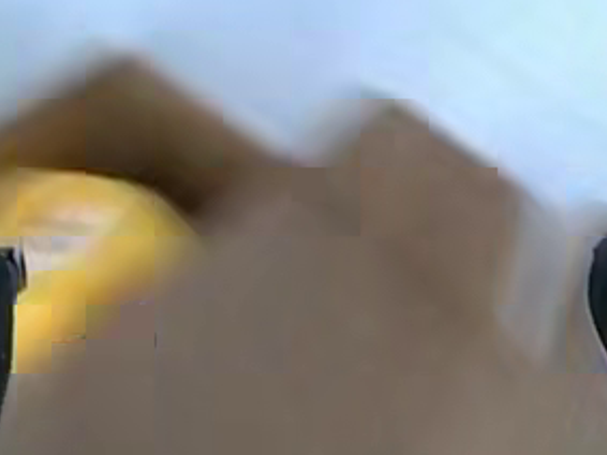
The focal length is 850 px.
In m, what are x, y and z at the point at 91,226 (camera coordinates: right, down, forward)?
(-0.060, -0.001, 0.235)

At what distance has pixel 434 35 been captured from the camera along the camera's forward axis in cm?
40.7

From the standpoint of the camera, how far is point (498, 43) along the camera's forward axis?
0.405 meters

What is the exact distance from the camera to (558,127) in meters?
0.366

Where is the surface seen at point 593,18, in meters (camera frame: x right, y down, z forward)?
(0.144, -0.105, 0.421)

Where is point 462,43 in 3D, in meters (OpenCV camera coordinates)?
(0.075, -0.088, 0.404)

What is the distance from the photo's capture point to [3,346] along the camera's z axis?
97 mm

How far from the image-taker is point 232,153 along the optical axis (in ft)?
0.859

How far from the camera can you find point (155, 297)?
21.8 cm

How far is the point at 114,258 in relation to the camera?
22.7cm

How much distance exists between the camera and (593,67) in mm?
394

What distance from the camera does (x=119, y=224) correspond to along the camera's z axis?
235mm
